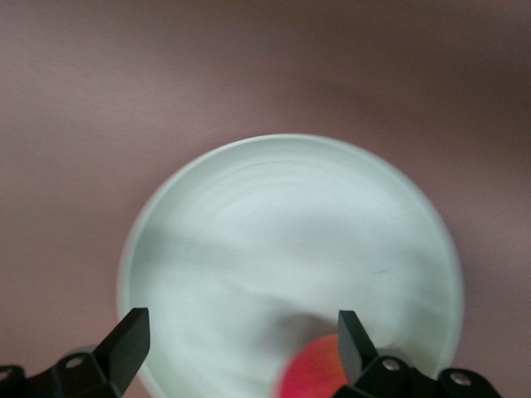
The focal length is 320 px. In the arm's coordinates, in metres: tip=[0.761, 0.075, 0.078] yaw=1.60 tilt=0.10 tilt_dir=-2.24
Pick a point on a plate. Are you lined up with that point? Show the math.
Plate: at (282, 233)
Spot straight below the gripper: (259, 275)
Error right in the image ≈ 0.018 m
Error up in the image ≈ 0.030 m
Image right, in the arm's axes = (cos(yaw), sin(yaw)) = (cos(1.60), sin(1.60)) = (-0.029, 1.000)
Image up, in the arm's axes = (-sin(yaw), cos(yaw)) = (-1.000, -0.029)
Move = error right * image right + error up * image up = 0.018 * (-0.029, 1.000) + 0.030 * (-1.000, -0.029) = (-0.031, 0.017) m
Target = tip + move = (0.761, 0.075) + (-0.031, 0.017) = (0.730, 0.092) m
Distance to move = sqrt((-0.031)^2 + 0.017^2) = 0.035 m
Lined up (within 0.02 m)? 0.035 >= 0.02, so no
